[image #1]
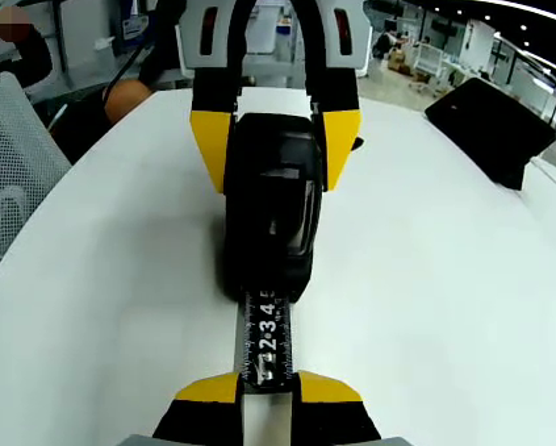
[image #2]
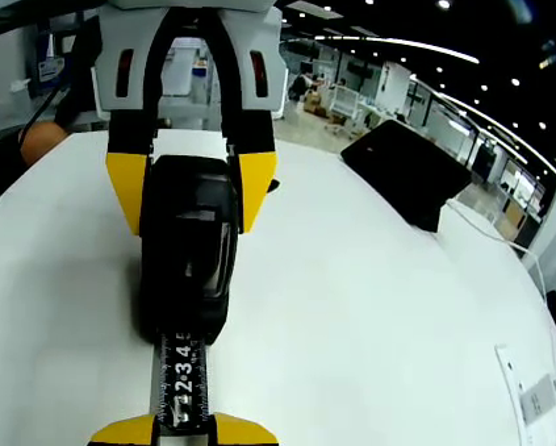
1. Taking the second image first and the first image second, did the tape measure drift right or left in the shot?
Right.
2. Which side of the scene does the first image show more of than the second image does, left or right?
Left.
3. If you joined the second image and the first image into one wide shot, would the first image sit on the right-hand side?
No.
